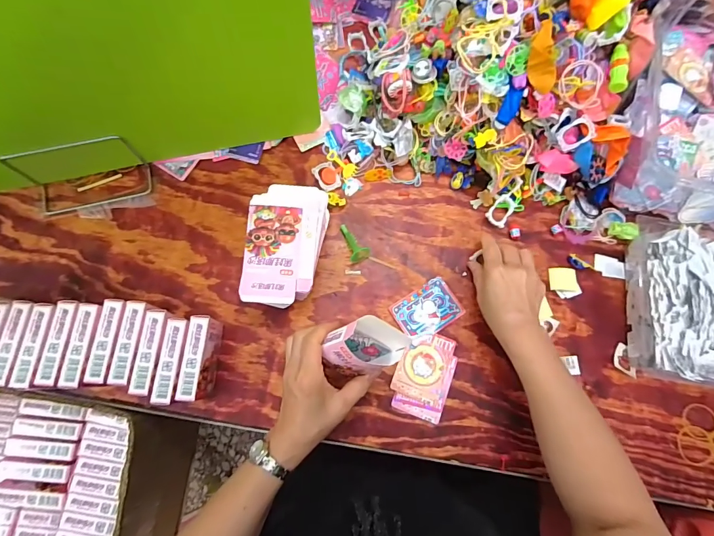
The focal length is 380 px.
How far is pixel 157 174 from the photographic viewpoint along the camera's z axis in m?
0.553

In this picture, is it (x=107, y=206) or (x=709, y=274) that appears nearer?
(x=709, y=274)

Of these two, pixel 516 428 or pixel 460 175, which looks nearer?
pixel 516 428

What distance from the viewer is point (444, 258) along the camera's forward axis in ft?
1.748

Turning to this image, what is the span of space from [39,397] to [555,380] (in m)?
0.600

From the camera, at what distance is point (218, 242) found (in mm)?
528

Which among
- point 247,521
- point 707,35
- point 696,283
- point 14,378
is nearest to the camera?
point 247,521

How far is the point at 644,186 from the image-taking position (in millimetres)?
535

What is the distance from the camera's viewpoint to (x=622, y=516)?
33.4cm

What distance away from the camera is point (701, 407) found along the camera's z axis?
48.2cm

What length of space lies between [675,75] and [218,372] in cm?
76.2

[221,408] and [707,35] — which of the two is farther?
[707,35]

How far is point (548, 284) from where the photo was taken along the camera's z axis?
0.525 meters

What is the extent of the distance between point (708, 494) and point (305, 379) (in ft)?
1.670

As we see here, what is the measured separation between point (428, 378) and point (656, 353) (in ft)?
0.887

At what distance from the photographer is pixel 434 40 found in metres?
0.504

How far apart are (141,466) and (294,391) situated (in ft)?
0.766

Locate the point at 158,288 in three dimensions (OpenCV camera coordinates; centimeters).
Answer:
(-27.1, 2.7, 51.7)

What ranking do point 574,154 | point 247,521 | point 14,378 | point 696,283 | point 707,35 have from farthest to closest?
1. point 707,35
2. point 574,154
3. point 696,283
4. point 14,378
5. point 247,521

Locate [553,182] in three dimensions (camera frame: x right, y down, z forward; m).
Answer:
(0.281, -0.122, 0.542)

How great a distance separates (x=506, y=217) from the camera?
547 mm

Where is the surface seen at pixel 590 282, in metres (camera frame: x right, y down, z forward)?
(0.323, 0.020, 0.525)

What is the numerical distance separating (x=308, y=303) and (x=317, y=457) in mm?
202
